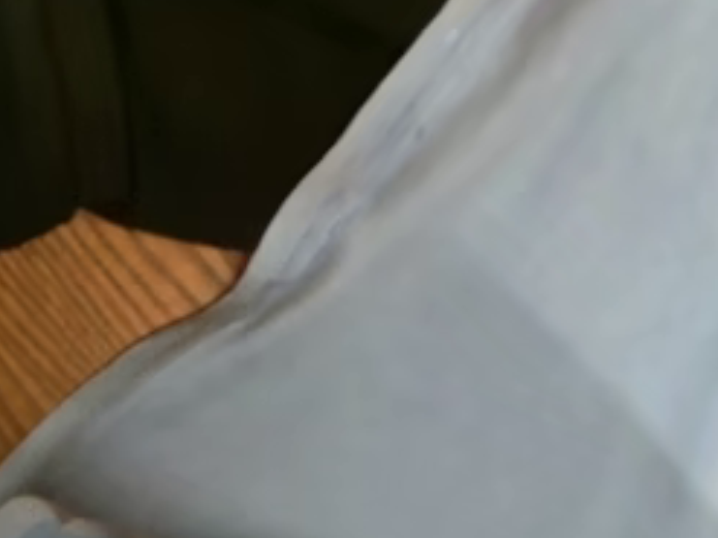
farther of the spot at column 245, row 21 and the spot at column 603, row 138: the spot at column 603, row 138
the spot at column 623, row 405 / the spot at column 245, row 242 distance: 12.1 centimetres
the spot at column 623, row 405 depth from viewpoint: 27.9 centimetres
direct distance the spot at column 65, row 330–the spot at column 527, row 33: 14.4 centimetres
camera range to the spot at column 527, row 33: 26.0 centimetres
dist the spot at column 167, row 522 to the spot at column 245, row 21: 12.7 centimetres
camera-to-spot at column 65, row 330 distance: 23.7 centimetres
